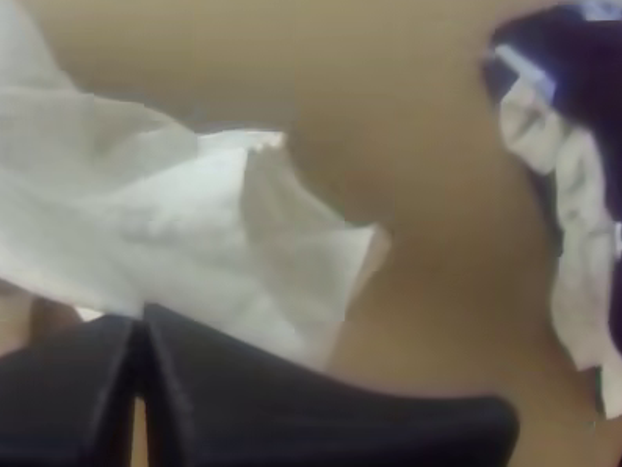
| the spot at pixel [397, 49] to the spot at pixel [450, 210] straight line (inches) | 5 |
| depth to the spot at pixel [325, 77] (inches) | 14 |
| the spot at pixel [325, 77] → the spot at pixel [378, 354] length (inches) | 7 |
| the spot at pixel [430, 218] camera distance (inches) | 14 |
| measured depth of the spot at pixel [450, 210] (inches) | 14 |
